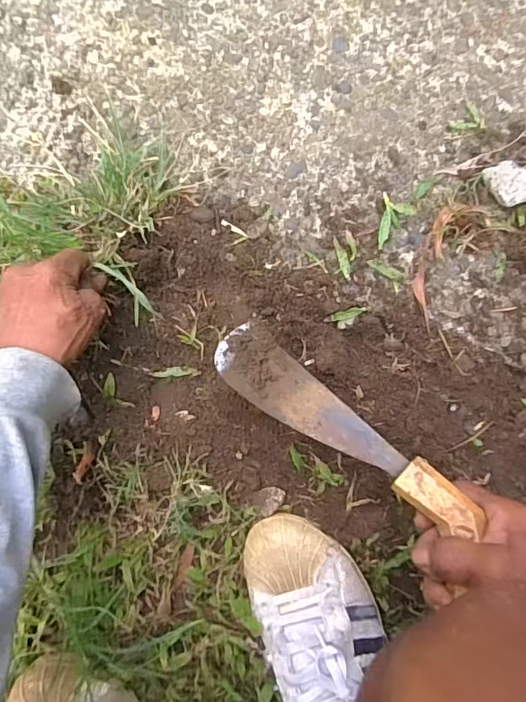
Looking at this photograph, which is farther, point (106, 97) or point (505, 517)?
point (106, 97)

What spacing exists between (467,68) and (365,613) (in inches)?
21.07

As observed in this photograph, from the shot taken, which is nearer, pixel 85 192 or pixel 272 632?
pixel 272 632

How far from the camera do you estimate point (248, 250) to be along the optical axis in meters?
0.471

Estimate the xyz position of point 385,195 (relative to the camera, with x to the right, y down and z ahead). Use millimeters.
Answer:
(124, -157, 456)

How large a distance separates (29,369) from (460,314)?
377 millimetres

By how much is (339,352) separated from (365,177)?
17.9 centimetres

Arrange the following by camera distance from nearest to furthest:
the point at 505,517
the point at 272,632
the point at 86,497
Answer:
the point at 505,517 < the point at 272,632 < the point at 86,497

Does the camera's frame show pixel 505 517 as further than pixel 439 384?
No

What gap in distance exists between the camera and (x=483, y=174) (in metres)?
0.438

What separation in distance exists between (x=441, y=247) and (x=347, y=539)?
292 millimetres

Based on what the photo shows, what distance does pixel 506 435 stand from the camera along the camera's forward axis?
18.20 inches

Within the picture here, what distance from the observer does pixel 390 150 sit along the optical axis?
45.7 centimetres

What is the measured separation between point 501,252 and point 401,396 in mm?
175

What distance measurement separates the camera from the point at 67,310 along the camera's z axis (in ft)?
1.244

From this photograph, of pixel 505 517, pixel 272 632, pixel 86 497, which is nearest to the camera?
pixel 505 517

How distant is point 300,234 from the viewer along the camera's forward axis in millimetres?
469

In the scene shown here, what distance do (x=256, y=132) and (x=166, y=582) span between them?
45.2 cm

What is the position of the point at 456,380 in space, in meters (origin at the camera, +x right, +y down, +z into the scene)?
(0.193, 0.028, 0.456)

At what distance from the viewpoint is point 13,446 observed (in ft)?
1.102

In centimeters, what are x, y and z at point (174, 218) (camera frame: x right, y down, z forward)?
(-8.6, -13.4, 47.3)

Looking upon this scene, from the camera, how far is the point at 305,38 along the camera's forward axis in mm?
469

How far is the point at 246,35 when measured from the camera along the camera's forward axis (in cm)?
47.5
